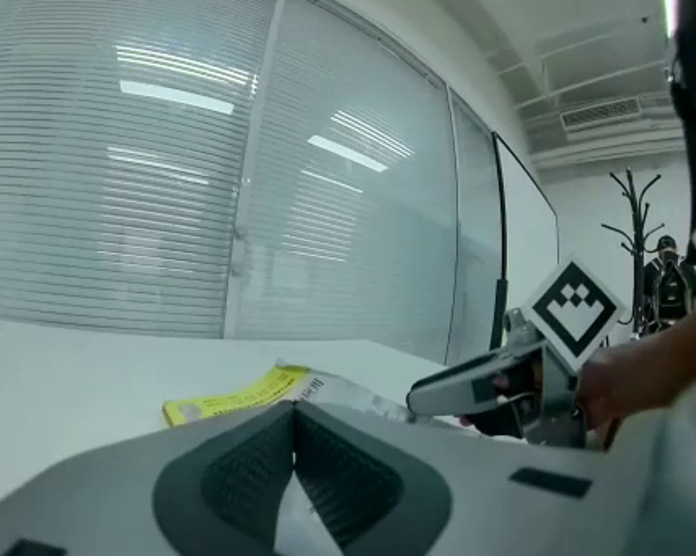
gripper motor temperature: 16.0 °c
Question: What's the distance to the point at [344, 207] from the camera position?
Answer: The point at [344, 207] sits about 79.3cm away.

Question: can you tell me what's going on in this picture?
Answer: a gripper is over a white table with a yellow and white packet or booklet on it, while someone's hand holds another gripper with a black and white marker on the right, in an office-like room.

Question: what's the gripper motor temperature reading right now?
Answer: 16.0 °c

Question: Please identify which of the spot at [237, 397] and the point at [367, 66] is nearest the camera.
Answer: The spot at [237, 397], by the look of it.

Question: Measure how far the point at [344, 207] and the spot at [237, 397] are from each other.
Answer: Approximately 66.8cm.

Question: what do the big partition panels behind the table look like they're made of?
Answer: glass

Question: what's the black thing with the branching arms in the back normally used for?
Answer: hanging coats and bags

